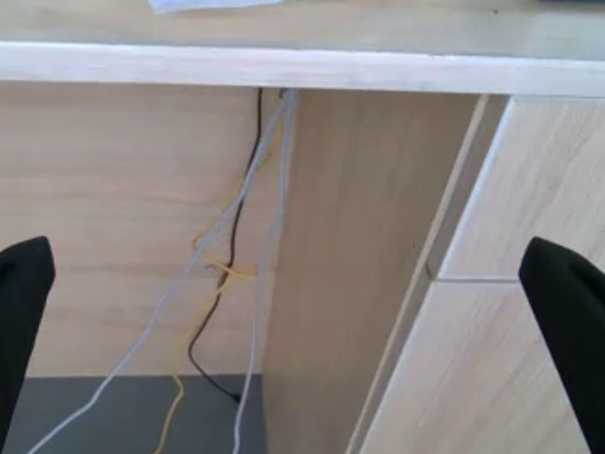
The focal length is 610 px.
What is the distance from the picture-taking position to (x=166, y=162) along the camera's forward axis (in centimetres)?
89.5

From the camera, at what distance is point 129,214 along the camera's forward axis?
0.950m

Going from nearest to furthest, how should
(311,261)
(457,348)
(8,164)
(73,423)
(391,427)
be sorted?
(457,348)
(391,427)
(311,261)
(8,164)
(73,423)

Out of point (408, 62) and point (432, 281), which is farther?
point (432, 281)

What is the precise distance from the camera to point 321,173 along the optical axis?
27.34 inches

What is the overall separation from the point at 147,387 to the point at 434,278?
0.931m

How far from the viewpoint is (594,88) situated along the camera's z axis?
0.968 feet

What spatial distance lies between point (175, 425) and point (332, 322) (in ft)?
2.117

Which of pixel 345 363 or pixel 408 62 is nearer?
pixel 408 62

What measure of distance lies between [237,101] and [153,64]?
59.9 centimetres

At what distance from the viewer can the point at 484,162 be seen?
32.2 centimetres

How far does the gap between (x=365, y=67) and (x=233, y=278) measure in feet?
2.667

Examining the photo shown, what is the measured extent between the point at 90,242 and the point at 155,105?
0.924ft

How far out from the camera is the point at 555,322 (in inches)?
4.84

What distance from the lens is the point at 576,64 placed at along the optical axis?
286mm

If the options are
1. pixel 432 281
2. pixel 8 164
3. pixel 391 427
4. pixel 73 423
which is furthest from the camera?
pixel 73 423

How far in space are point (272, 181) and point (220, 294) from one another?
10.73 inches

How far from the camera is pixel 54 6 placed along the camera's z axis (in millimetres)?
275

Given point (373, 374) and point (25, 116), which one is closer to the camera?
point (373, 374)

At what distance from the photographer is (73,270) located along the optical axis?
1016 mm

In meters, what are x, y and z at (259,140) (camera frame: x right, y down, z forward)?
(-0.063, -0.120, 0.881)

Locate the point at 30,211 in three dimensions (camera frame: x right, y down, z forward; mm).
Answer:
(-425, -24, 924)

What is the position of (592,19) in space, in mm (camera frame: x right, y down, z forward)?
(137, -97, 312)
